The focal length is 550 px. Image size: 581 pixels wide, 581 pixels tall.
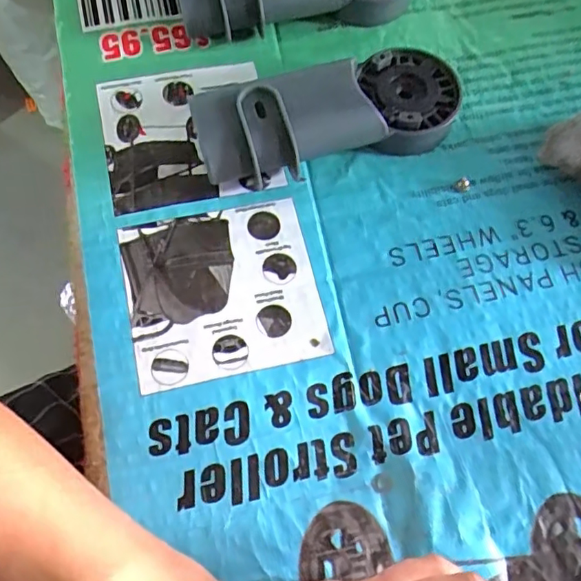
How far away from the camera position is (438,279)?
0.315 m

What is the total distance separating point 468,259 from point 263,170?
132 millimetres

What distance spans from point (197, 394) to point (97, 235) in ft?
0.372

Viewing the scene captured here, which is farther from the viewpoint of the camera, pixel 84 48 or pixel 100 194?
pixel 84 48

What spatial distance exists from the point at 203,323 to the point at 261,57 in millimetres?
197

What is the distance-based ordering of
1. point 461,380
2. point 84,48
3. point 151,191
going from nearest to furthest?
point 461,380 < point 151,191 < point 84,48

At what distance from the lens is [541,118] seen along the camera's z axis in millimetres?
356

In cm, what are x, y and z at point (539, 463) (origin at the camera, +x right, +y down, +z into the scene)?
(12.7, 8.9, 28.0)

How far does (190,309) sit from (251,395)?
59 millimetres

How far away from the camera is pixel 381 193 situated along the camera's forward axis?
0.336 meters

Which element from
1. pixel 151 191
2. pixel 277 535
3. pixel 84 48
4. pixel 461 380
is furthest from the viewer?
pixel 84 48

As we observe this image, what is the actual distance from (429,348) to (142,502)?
0.553ft

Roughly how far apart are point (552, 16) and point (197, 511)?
40.0 cm

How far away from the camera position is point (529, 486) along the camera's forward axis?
0.276 m

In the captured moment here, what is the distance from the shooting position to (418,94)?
33.6 centimetres

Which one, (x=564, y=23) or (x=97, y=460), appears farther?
(x=564, y=23)

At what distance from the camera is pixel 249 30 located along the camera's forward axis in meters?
0.377

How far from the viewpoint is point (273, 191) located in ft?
1.111

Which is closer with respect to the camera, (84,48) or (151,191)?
(151,191)

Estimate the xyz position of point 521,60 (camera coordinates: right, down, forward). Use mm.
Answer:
(159, -159, 378)

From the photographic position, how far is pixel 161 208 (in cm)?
32.6

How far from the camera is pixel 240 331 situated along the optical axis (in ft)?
0.985

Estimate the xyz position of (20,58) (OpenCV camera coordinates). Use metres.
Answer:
(-0.528, -0.455, 1.073)
